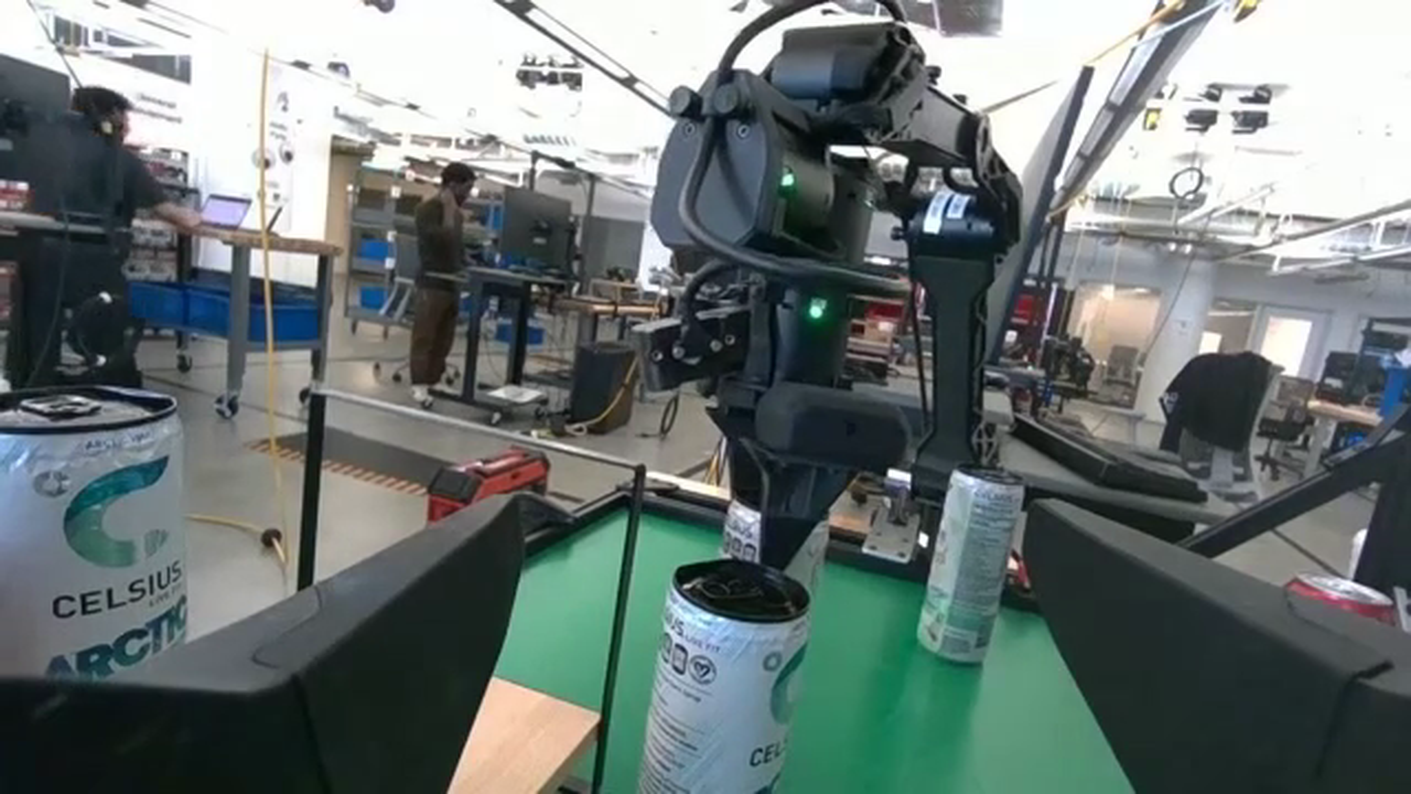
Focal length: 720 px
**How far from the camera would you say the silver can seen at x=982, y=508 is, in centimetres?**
55.5

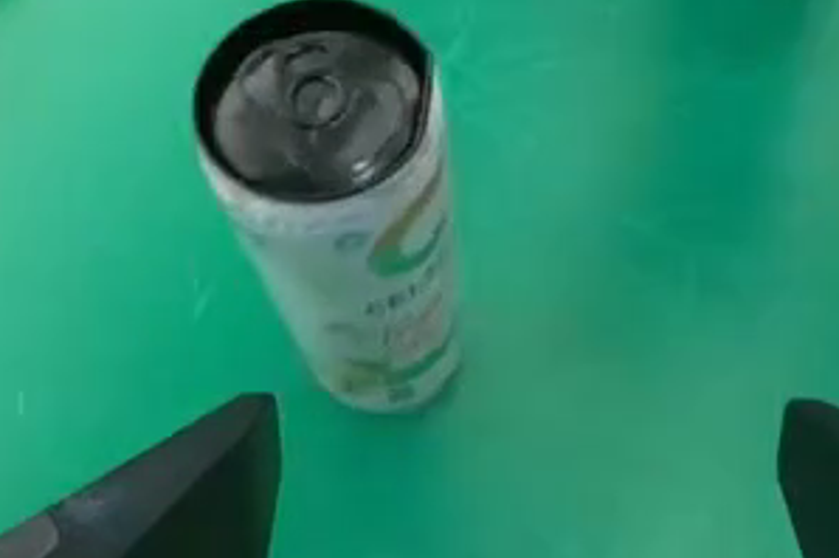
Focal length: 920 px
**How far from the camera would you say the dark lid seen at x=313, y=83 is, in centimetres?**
20.5

